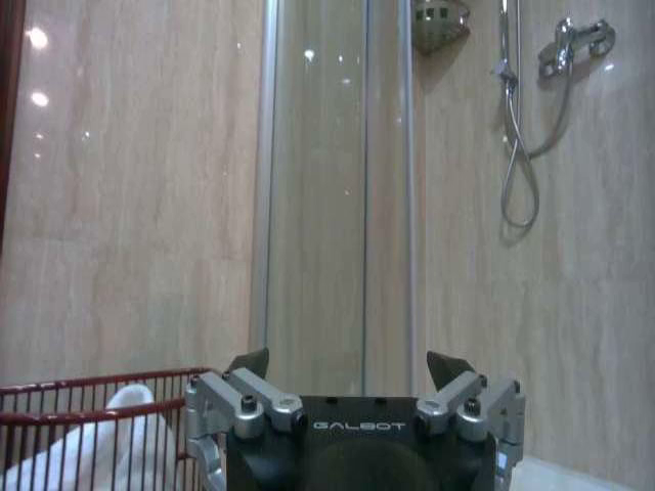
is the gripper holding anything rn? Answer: No, the jaws are open and empty.
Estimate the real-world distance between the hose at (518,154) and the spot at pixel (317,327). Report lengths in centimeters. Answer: 95.2
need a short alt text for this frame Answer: Robot gripper facing a bathroom shower
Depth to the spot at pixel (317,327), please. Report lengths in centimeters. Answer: 74.1
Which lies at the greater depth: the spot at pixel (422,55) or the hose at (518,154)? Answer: spot at pixel (422,55)
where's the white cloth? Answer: in the red wire basket
